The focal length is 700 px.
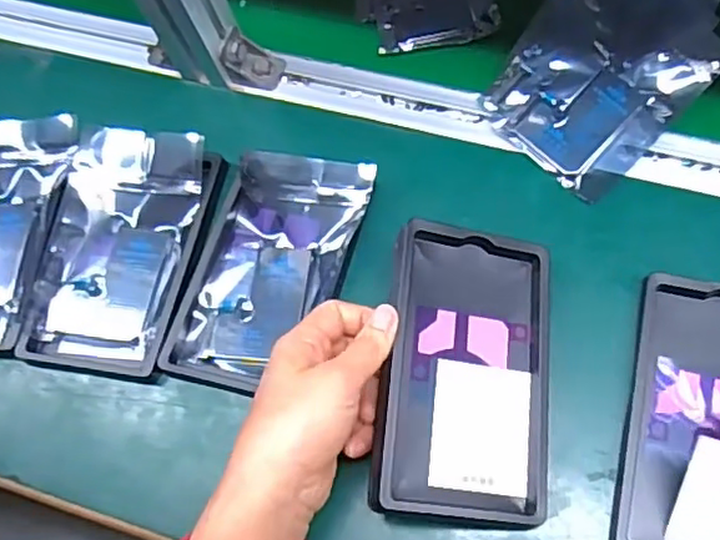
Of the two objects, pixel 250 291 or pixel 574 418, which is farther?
pixel 250 291

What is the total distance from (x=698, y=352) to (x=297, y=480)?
247mm

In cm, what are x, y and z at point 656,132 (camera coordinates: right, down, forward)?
(20.1, -9.3, 45.6)

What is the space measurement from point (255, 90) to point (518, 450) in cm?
32.0

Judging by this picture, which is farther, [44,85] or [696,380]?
[44,85]

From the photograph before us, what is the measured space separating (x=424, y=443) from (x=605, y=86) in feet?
0.876

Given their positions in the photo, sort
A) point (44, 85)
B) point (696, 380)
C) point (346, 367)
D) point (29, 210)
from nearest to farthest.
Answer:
point (346, 367) < point (696, 380) < point (29, 210) < point (44, 85)

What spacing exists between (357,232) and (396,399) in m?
0.135

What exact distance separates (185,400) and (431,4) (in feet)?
1.114

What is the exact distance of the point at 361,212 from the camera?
45.9 centimetres

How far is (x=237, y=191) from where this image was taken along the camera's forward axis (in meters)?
0.484

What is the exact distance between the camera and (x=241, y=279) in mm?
466

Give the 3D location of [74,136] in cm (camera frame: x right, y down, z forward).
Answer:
(-19.7, -9.3, 50.3)

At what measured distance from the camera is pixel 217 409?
1.446 ft

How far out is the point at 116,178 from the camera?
0.487m

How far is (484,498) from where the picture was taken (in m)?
0.376

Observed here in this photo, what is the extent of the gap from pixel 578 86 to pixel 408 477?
0.281 metres

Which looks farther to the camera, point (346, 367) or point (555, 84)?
point (555, 84)

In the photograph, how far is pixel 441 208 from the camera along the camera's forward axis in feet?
1.537

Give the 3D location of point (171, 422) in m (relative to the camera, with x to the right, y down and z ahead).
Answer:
(-0.113, 0.092, 0.440)

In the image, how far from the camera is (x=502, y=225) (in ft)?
1.496

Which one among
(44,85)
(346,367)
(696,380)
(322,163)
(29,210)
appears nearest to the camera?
(346,367)

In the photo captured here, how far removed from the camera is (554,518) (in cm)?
38.2
